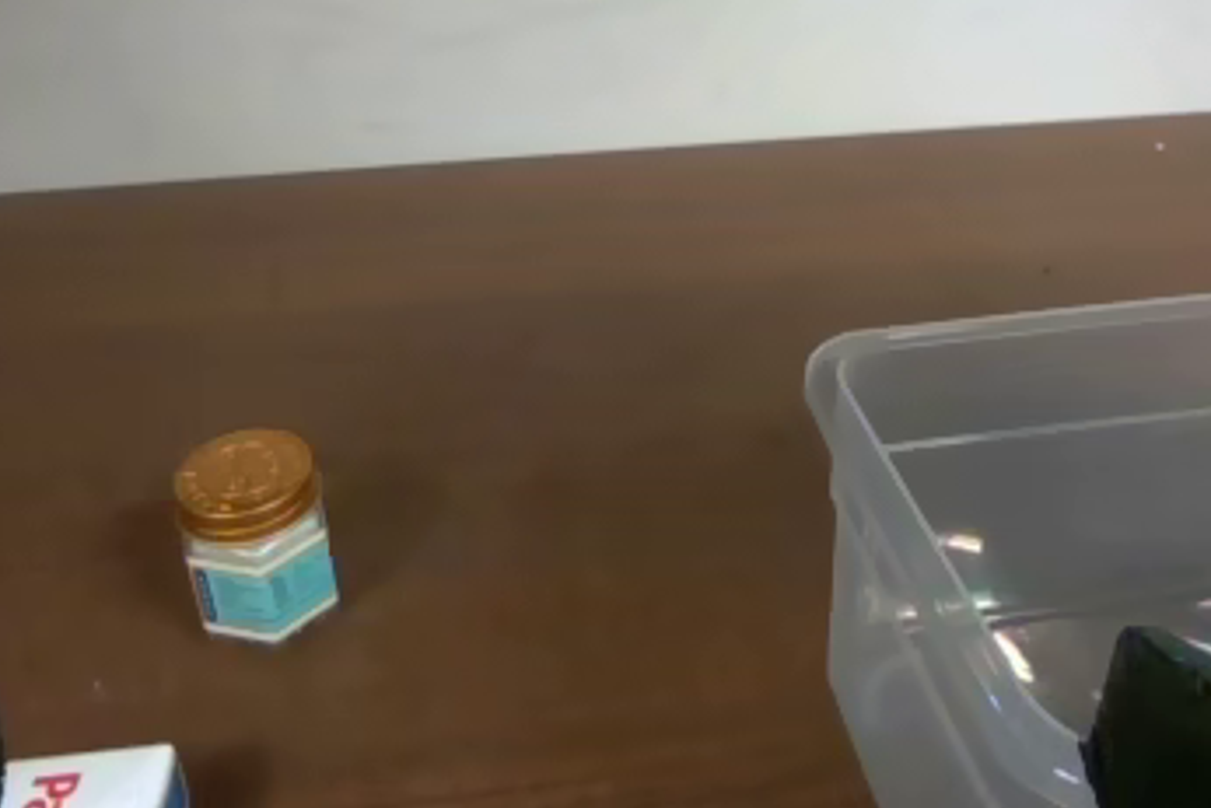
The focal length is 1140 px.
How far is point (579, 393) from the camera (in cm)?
43.1
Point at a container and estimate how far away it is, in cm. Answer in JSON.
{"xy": [246, 484], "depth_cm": 30.8}
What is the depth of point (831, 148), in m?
0.62
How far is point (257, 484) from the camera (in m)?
0.31
